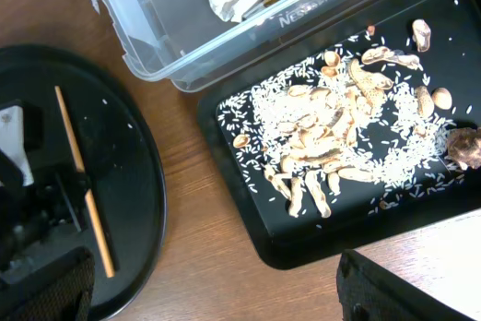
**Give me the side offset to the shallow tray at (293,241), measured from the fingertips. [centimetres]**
8.3 centimetres to the right

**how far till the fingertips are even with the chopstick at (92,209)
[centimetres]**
23.3 centimetres

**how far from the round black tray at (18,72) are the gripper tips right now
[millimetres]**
401 millimetres

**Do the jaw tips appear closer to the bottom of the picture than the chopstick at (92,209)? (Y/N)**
Y

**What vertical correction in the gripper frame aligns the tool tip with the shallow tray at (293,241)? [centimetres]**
14.3 centimetres down

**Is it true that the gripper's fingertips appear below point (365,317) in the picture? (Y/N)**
N

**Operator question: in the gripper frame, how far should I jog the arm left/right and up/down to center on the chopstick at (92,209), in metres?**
0.151 metres to the left and 0.144 metres down

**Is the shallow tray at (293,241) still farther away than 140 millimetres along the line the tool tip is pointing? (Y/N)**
Y

